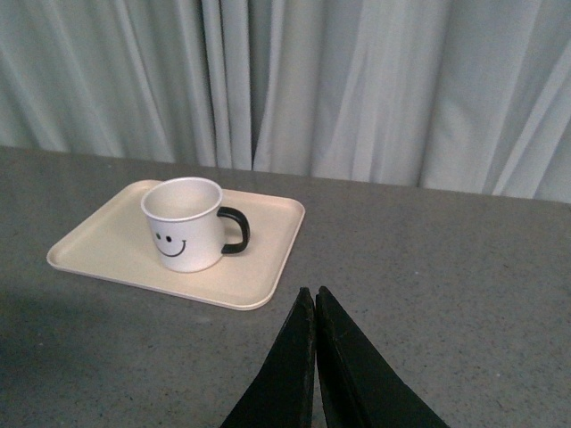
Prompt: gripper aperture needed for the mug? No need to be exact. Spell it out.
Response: Nine centimetres

